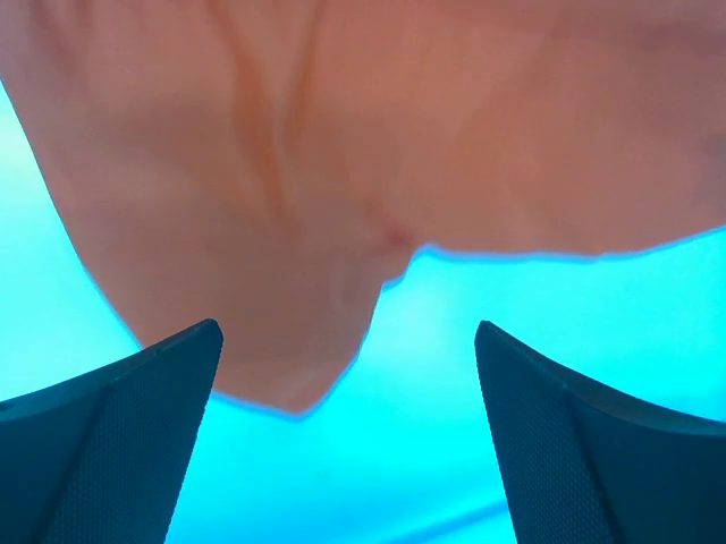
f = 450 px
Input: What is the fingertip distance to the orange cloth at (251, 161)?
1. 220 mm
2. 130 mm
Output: 2.
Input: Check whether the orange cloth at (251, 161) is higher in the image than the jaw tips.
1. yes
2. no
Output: 1.
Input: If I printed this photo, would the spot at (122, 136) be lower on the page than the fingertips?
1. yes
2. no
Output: 2.
